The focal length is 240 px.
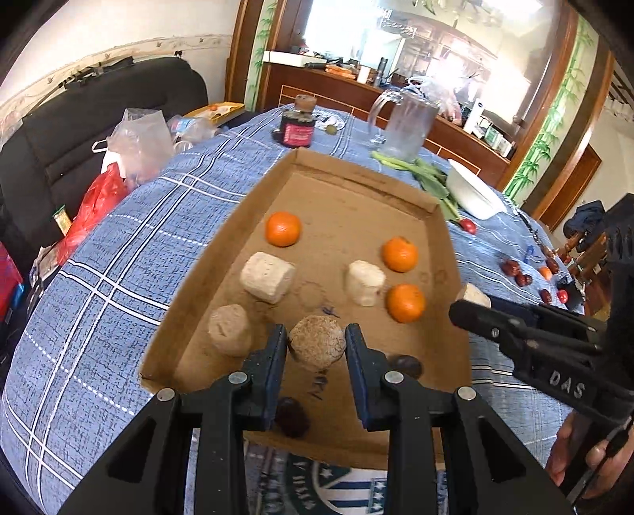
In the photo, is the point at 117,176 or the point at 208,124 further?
the point at 208,124

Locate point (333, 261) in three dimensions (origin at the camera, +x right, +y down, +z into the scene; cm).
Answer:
(1.6, -0.5, 22.3)

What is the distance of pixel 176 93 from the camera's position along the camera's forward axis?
75.3 centimetres

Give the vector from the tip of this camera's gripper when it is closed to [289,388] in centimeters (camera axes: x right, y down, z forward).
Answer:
(-1.7, 4.5, 1.4)

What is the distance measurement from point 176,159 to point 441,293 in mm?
364

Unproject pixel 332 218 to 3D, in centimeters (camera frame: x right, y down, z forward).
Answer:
(1.8, -5.4, 26.4)

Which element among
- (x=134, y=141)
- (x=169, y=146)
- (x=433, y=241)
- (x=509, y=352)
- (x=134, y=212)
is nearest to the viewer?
(x=509, y=352)

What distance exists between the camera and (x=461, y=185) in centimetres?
35.1

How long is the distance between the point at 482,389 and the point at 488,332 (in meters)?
0.115

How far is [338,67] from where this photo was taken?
76.4 centimetres

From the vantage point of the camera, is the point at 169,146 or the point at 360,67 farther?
the point at 360,67

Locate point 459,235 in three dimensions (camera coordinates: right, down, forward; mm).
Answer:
(215, -48, 317)

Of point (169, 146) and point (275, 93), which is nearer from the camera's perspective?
point (169, 146)

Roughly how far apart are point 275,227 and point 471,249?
0.286m

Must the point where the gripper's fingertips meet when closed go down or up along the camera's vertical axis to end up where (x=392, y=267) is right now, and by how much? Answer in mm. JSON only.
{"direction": "up", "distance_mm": 34}

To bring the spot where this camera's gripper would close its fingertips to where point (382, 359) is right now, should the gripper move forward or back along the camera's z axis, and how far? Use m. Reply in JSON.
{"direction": "back", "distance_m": 0.041}

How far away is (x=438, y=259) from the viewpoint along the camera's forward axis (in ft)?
0.819

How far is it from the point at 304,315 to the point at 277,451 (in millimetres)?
102

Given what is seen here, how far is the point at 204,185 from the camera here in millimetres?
250

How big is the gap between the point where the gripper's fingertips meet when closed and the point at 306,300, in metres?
0.060

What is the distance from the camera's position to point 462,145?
76.2cm

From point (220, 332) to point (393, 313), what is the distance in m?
0.134

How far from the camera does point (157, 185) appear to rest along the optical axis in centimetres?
22.6

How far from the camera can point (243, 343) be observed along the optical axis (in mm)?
135

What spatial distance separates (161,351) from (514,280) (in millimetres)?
456

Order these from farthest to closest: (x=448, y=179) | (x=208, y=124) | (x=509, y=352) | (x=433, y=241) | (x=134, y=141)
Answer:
1. (x=208, y=124)
2. (x=134, y=141)
3. (x=448, y=179)
4. (x=433, y=241)
5. (x=509, y=352)

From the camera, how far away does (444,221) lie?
26.4 cm
